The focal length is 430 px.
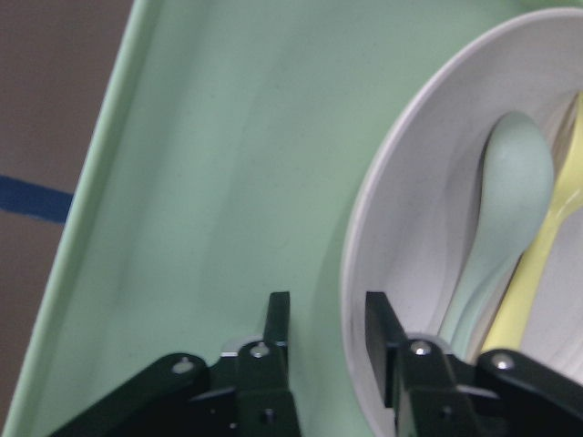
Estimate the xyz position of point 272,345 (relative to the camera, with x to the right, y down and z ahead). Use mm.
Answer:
(-7, 34, 112)

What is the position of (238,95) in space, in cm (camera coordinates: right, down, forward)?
(-2.0, -4.0, 13.9)

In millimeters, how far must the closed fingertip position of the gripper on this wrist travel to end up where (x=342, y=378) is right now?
31

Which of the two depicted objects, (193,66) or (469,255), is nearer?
(193,66)

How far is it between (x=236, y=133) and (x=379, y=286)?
0.258 feet

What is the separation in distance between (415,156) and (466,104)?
0.03 meters

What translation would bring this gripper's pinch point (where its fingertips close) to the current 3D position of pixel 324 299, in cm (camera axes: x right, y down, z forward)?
(-0.2, -0.7, 0.5)

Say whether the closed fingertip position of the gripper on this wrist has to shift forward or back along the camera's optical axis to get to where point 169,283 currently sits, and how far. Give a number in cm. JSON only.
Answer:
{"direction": "back", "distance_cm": 1.9}

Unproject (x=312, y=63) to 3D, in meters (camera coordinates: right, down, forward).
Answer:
(0.005, -0.053, 0.146)

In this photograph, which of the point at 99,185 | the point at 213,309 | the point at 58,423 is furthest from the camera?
the point at 213,309

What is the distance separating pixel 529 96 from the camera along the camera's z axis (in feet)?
0.58

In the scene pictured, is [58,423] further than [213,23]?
No

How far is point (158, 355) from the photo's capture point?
143 millimetres

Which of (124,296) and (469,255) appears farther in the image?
(469,255)

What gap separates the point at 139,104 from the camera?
128 mm

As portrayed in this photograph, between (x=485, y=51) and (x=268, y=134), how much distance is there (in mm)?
79

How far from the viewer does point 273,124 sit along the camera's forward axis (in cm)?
14.5

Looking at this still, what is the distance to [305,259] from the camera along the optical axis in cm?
15.8

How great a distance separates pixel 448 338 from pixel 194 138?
12.9 cm

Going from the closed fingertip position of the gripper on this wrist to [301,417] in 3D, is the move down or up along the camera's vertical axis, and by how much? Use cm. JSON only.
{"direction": "down", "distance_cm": 4.1}

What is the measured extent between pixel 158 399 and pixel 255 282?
6.2cm

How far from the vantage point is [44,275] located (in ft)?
0.41

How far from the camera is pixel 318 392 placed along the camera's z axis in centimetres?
17.0

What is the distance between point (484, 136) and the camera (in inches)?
6.76

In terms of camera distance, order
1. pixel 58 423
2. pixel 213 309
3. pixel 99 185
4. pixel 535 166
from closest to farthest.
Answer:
pixel 58 423 < pixel 99 185 < pixel 213 309 < pixel 535 166

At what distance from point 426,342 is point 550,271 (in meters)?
0.13

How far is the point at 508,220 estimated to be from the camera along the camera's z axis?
0.17 meters
